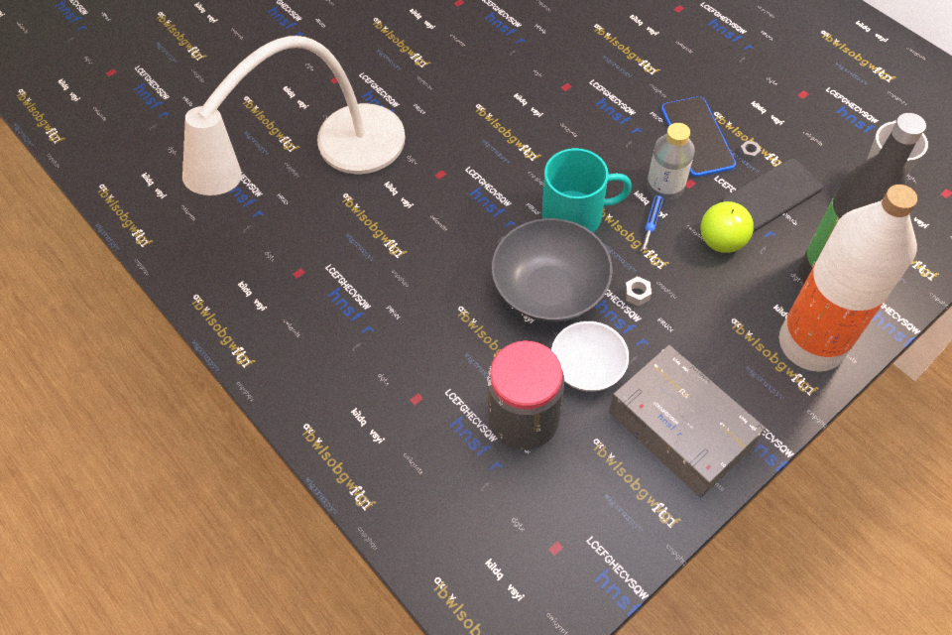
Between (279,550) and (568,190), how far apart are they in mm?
983

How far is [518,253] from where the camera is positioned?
1270mm

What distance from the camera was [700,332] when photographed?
4.015 ft

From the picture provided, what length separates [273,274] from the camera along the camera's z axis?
4.219ft

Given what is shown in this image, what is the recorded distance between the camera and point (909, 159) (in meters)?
1.22

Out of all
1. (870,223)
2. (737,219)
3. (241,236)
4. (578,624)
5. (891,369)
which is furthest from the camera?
(891,369)

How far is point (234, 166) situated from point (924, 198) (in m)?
0.96

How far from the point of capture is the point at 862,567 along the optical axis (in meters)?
1.81

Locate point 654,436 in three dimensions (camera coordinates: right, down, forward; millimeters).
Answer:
(213, 142, 1104)

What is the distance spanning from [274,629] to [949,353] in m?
1.54

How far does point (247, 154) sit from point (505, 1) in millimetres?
509

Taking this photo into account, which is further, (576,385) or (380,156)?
(380,156)

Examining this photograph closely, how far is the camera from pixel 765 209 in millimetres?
1311

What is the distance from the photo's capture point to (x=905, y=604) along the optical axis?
5.808 feet

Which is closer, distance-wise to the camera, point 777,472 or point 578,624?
point 578,624

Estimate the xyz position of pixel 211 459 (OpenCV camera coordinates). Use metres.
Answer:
(-0.558, 0.301, 1.952)

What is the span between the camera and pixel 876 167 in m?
1.06
